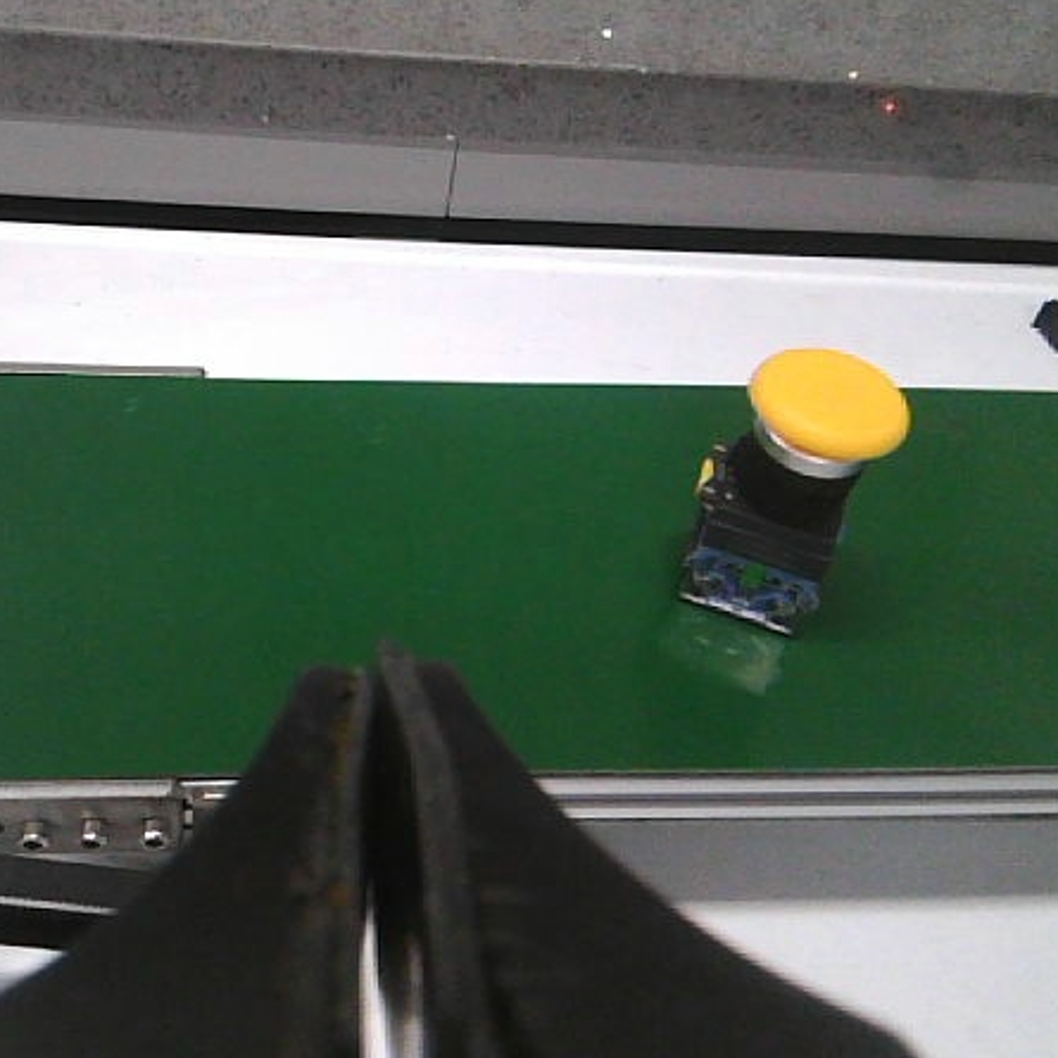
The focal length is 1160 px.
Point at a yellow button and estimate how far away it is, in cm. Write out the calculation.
Position in the image: (823, 400)
Endpoints: (754, 405), (907, 405)
Size in pixels = 907 - 754 = 153 px
Real size ≈ 3.8 cm
Distance from the camera = focal length · real size / size in pixels = 1160 · 3.8 / 153 = 28.8 cm
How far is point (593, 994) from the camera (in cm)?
6.3
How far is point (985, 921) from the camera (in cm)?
34.9
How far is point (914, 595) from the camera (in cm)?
34.6
